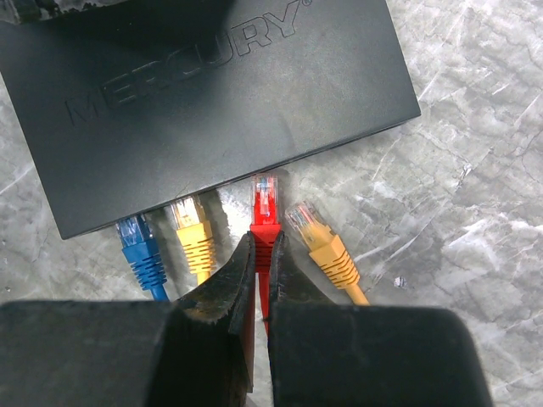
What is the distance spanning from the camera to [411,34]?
0.463 ft

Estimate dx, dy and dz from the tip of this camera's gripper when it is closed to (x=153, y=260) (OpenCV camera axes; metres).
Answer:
(-0.051, 0.009, 0.003)

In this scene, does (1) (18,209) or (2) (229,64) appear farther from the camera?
(1) (18,209)

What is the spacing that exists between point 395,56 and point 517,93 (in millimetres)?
60

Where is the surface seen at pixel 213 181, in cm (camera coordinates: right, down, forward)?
(-2.6, -0.8, 13.5)

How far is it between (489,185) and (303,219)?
3.23 inches

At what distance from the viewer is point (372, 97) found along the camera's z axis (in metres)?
0.12

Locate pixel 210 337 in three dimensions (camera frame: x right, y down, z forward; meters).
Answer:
(-0.010, 0.019, 0.047)

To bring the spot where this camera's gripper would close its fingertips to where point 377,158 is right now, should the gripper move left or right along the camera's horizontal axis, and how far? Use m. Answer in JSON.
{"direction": "right", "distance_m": 0.050}

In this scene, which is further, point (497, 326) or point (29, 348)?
point (497, 326)

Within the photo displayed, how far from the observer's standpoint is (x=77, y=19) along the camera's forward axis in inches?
5.32

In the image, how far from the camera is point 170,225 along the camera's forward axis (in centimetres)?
16.6

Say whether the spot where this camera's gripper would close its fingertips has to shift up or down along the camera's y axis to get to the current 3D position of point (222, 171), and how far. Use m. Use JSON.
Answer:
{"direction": "up", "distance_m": 0.030}

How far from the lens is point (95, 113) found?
0.454ft

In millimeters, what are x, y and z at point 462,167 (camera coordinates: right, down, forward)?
(80, -15, 144)

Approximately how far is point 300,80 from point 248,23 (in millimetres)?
30

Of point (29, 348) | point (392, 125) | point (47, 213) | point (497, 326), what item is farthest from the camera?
point (47, 213)

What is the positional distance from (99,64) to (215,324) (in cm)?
13.5

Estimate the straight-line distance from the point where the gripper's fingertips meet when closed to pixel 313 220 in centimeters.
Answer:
2.3

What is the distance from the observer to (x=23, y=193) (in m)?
0.18

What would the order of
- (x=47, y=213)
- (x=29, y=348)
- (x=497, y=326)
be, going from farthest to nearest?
(x=47, y=213) → (x=497, y=326) → (x=29, y=348)

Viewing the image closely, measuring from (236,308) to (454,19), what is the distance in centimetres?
14.5

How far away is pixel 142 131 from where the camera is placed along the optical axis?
136 mm

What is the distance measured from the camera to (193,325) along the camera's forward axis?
43mm

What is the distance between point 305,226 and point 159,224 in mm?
74

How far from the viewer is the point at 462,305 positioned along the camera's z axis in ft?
0.49
